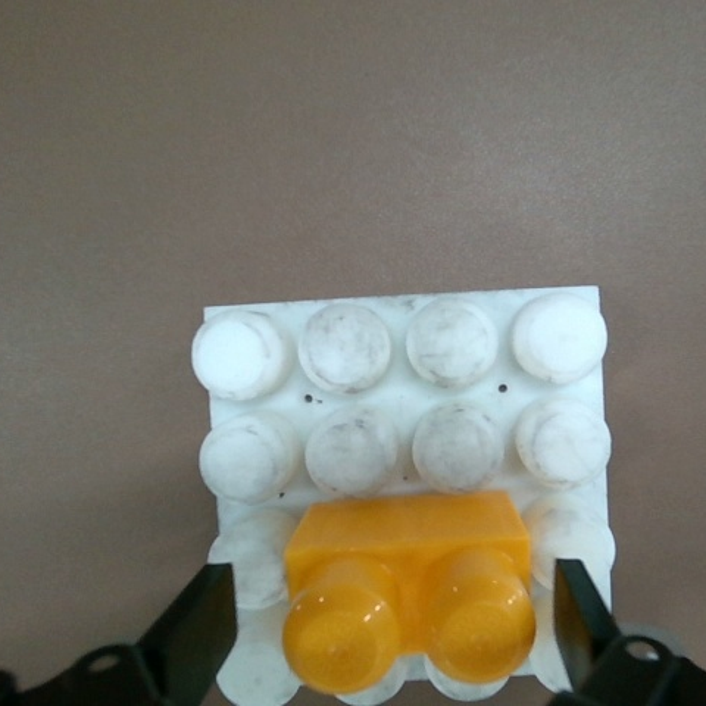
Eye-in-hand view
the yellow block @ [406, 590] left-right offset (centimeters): right by 0.4
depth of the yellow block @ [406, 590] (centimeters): 14.5
